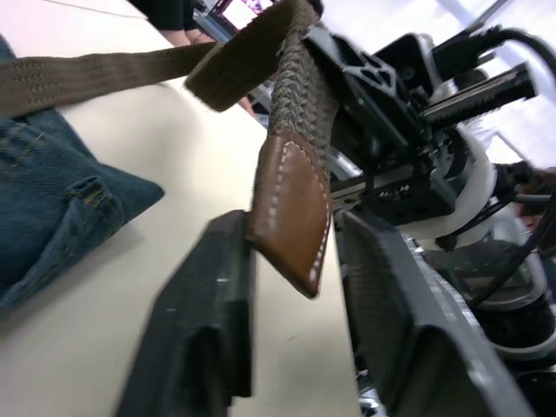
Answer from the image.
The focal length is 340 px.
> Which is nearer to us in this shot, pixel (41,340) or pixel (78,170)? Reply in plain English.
Weighing pixel (41,340) against pixel (78,170) for camera distance, the nearer is pixel (41,340).
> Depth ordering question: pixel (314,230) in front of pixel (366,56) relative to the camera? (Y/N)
Y
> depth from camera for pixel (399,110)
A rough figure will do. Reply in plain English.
From the lens, pixel (399,110) is about 13 cm away.
